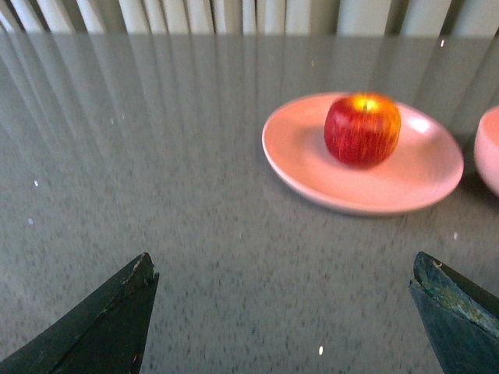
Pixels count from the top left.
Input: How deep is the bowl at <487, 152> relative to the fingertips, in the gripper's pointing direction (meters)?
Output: 0.17 meters
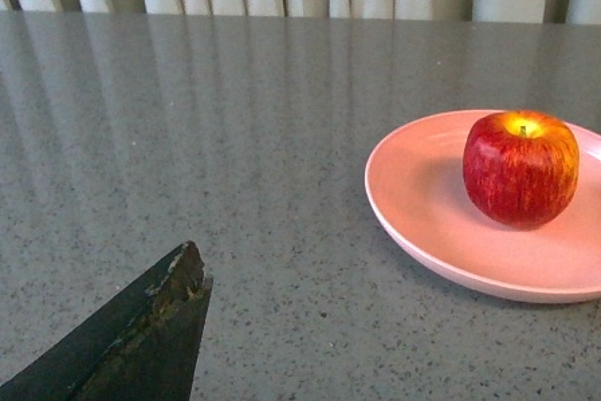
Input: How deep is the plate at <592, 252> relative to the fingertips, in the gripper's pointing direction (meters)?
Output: 0.16 meters
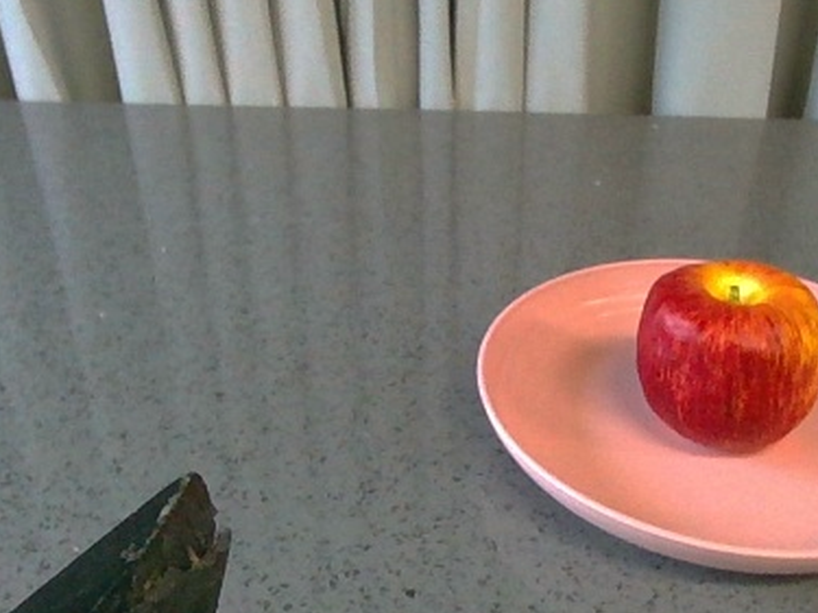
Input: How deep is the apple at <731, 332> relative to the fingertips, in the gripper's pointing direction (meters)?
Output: 0.18 meters
